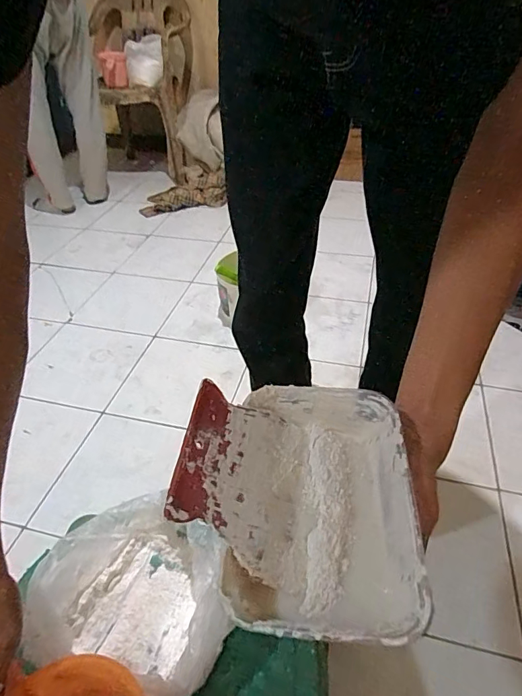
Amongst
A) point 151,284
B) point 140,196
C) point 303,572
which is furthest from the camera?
point 140,196

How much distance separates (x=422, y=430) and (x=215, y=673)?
0.33m

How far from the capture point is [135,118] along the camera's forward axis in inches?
83.07

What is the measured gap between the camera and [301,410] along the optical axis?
1.164 feet

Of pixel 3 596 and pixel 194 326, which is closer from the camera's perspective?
pixel 3 596

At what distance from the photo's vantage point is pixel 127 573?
52.5 cm

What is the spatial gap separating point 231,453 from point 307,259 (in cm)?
39.4

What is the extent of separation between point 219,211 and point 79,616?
1555mm

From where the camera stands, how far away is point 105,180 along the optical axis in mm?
1995

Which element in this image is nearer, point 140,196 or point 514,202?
point 514,202

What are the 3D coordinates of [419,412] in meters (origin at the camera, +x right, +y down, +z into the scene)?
(0.126, 0.051, 0.345)

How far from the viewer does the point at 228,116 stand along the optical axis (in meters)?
0.54

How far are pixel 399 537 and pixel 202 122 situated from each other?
6.641ft

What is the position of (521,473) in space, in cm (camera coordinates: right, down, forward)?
(52.8, 25.4, 88.1)

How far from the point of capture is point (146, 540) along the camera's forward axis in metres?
0.54

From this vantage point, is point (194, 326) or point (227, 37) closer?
point (227, 37)

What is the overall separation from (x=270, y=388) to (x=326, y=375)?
773 millimetres

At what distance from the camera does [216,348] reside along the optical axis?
118.9 cm

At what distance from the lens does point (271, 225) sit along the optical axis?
1.995 ft

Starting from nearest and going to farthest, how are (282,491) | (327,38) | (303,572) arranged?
(303,572) < (282,491) < (327,38)

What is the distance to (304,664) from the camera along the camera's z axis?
0.44 meters

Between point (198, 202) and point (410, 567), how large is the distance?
181.0 cm

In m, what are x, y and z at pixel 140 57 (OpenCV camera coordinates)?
(-0.517, -1.243, 1.863)
